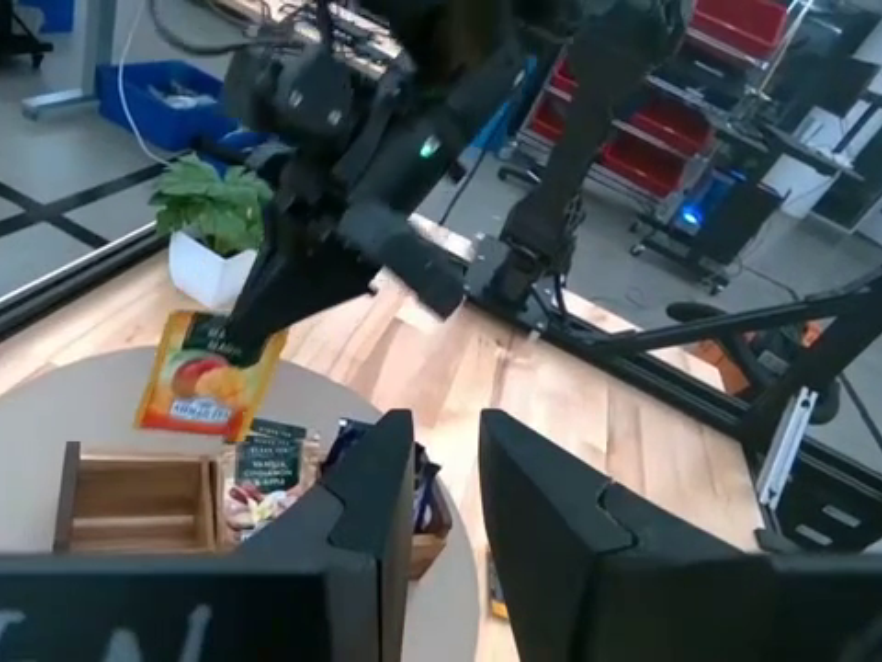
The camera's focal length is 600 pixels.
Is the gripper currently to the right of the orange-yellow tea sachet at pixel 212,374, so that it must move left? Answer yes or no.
Yes.
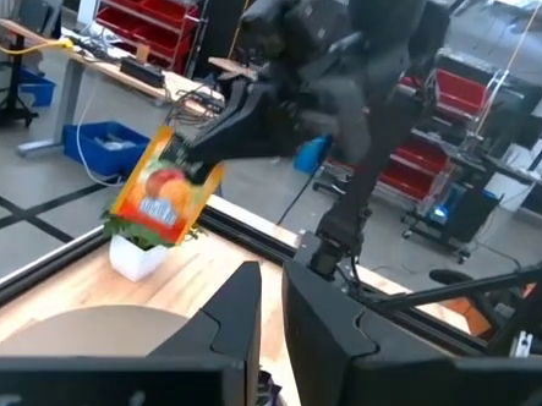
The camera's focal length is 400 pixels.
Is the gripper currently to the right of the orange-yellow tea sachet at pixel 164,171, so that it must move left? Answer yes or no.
Yes.
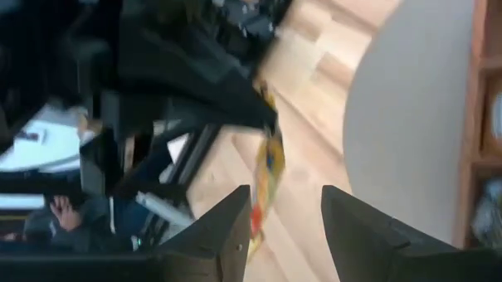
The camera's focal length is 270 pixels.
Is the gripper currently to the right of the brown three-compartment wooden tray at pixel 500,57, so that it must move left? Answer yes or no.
No.
